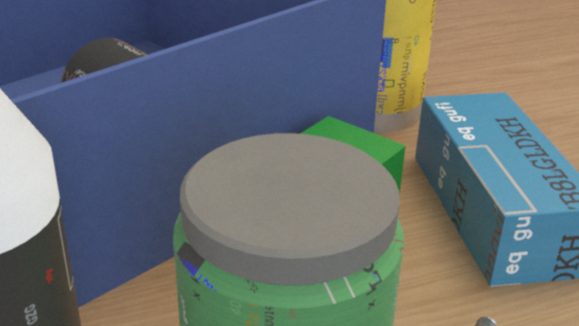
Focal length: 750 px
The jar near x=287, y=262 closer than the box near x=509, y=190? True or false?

true

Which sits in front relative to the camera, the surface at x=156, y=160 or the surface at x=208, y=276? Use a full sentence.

Of the surface at x=156, y=160 and the surface at x=208, y=276, the one in front from the camera's view is the surface at x=208, y=276.

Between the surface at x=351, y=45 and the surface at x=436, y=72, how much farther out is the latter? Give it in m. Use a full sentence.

From the camera, the surface at x=436, y=72 is more distant than the surface at x=351, y=45 by 0.175 m.

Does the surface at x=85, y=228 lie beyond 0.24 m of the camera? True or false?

true

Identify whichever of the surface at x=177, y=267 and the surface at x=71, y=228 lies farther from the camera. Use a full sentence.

Depth comparison of the surface at x=177, y=267 and the surface at x=71, y=228: the farther is the surface at x=71, y=228.

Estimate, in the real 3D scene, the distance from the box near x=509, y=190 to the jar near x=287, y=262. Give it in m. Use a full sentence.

The straight-line distance between the box near x=509, y=190 and the jar near x=287, y=262 is 0.193 m.

